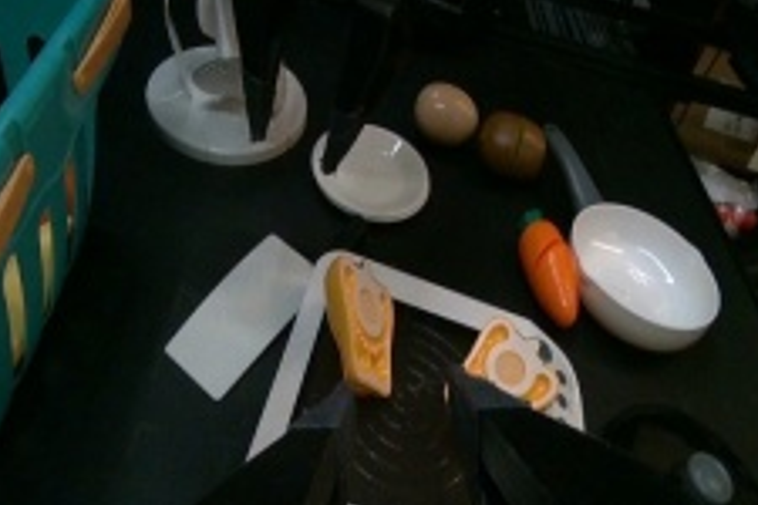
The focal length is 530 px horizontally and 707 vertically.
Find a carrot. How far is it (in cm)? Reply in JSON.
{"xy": [550, 267], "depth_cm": 41.6}
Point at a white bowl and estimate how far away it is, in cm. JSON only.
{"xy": [648, 284], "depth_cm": 46.2}
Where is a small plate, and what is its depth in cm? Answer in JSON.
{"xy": [382, 180], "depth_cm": 47.4}
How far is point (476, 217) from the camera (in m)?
0.48
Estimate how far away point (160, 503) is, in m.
0.28
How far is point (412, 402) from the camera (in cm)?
33.7
